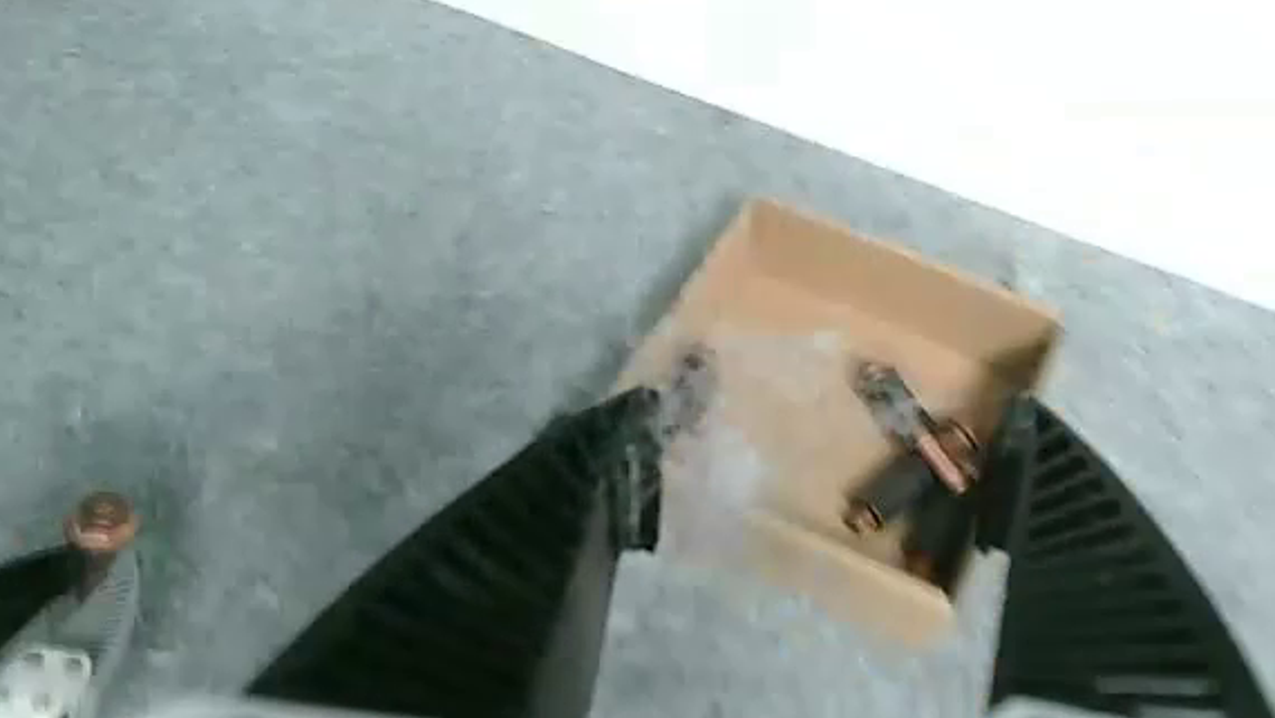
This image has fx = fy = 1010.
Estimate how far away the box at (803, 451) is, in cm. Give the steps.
Real size ≈ 16.0 cm
Opposite edges: (758, 571), (882, 244)
Size in the image = sqrt((882 - 758)^2 + (571 - 244)^2) = 350 px
Depth = focal length * real size / size in the image = 1010 * 16.0 / 350 = 46.2 cm
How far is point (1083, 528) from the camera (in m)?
0.100
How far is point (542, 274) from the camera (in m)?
0.508
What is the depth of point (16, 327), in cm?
47.8
